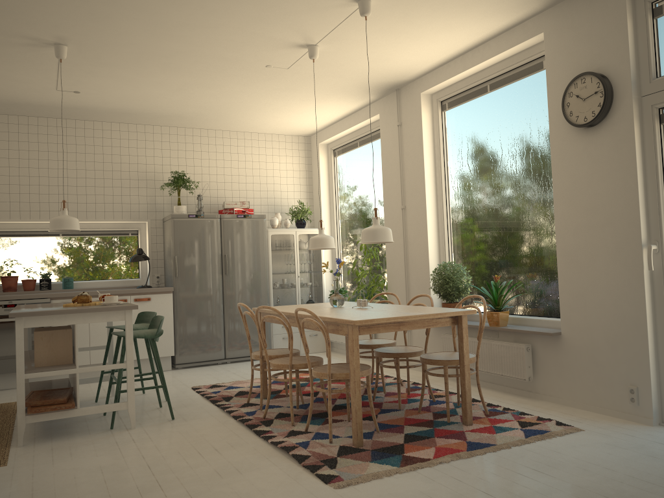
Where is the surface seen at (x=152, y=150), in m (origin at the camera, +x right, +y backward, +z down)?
(-2.18, -6.97, -1.15)

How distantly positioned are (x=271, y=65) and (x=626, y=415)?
3.92m

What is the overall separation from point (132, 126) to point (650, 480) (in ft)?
20.5

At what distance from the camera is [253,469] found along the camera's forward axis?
3089 mm

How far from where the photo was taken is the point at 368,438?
353 cm

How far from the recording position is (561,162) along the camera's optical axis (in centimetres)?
415

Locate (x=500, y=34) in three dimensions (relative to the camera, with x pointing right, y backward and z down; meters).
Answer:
(1.37, -4.67, -1.70)

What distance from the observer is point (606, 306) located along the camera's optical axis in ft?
12.6

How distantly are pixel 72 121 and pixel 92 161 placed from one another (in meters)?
0.49

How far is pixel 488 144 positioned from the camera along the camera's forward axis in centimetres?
507

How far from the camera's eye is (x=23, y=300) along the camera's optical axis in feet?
18.9

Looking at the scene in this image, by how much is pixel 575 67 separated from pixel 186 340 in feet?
15.7

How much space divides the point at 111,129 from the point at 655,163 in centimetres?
568

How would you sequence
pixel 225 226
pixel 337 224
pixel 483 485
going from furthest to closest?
pixel 337 224, pixel 225 226, pixel 483 485

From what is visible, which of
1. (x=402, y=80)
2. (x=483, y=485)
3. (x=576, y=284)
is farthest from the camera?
(x=402, y=80)

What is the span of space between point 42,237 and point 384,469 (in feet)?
17.0

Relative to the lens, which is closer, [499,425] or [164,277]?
[499,425]

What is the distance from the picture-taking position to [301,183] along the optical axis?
7846mm

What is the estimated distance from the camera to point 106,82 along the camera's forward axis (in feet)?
17.7

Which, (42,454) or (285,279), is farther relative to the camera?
(285,279)

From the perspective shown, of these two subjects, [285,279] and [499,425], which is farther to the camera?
[285,279]

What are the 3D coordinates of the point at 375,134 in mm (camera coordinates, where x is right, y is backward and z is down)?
(514, -6756, -1295)

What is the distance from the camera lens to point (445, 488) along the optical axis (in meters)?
2.72
